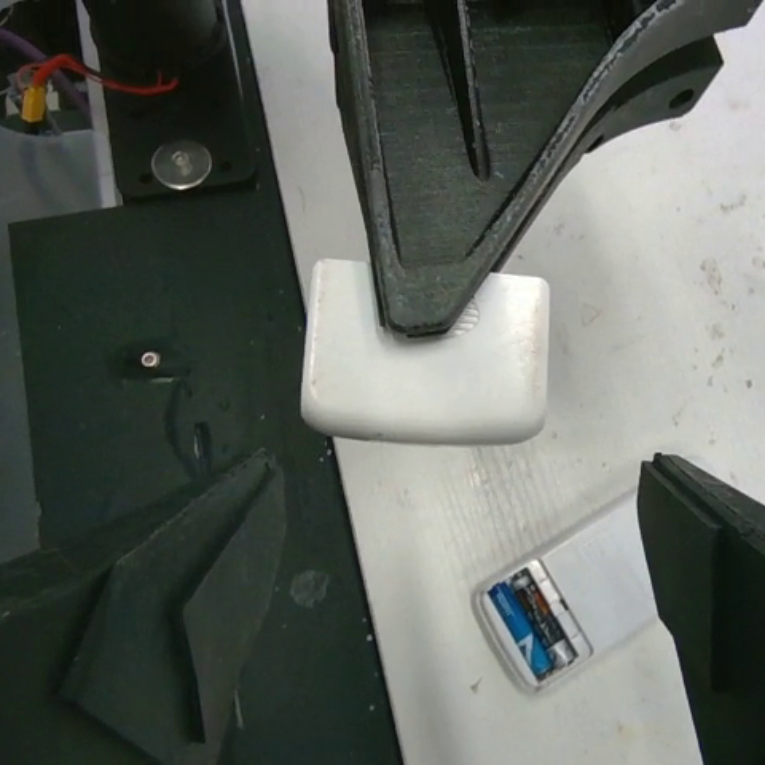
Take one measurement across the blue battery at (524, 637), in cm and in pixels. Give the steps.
Physical size ≈ 4.3 cm
Edge pixels: (497, 586), (545, 674)
Size in the image = √((545 - 497)² + (674 - 586)²) = 100 px
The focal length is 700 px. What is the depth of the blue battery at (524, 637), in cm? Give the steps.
Depth = focal length × physical size / size in the image = 700 × 4.3 / 100 = 30.1 cm
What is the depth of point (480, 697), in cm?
30.9
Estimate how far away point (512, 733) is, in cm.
30.6
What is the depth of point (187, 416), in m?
0.328
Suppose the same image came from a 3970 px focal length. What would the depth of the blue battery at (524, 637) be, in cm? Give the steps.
Depth = focal length × physical size / size in the image = 3970 × 4.3 / 100 = 170.7 cm
